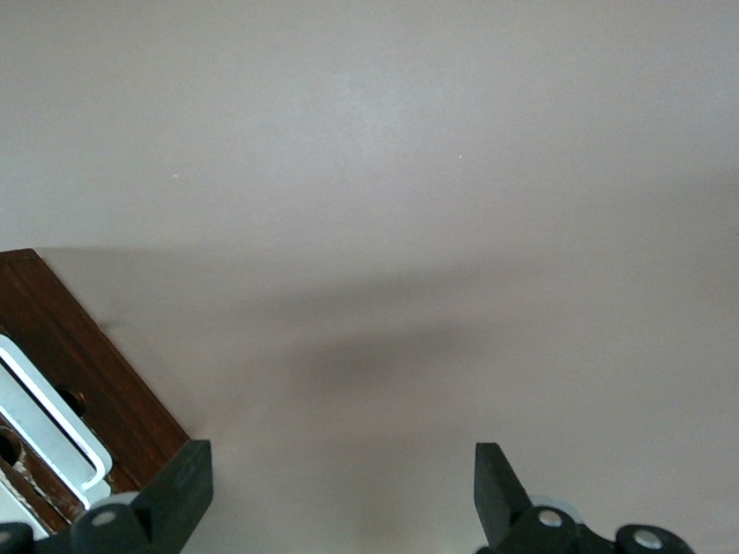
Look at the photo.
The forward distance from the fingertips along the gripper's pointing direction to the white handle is 9.1 inches.
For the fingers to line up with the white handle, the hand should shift 11.3 inches left.
